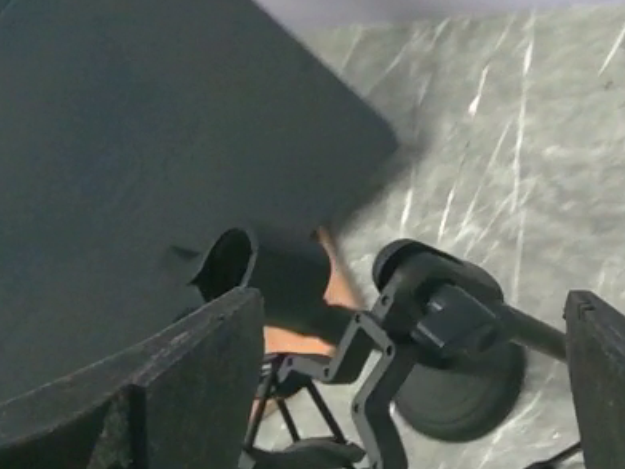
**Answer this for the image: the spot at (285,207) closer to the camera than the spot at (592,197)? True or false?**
False

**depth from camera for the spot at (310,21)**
728 millimeters

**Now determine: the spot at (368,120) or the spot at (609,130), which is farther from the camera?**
The spot at (368,120)

